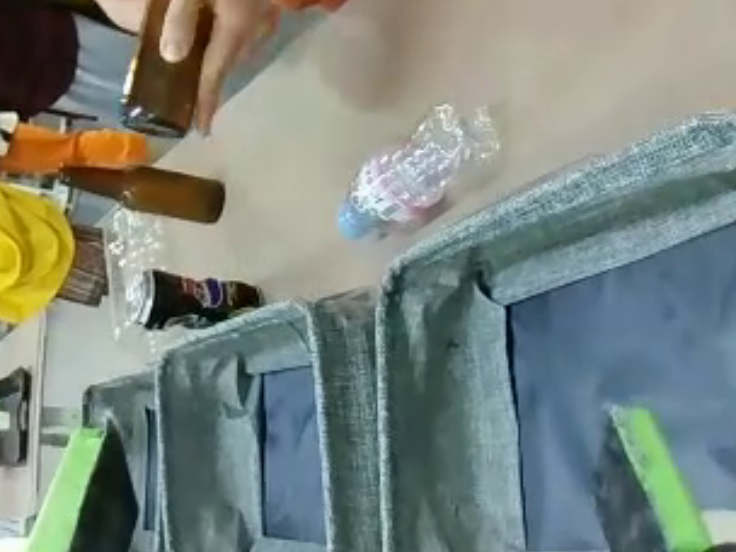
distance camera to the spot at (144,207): 990 millimetres.
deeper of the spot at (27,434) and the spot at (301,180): The spot at (27,434).
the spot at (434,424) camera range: 565 millimetres.
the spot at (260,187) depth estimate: 926 millimetres.
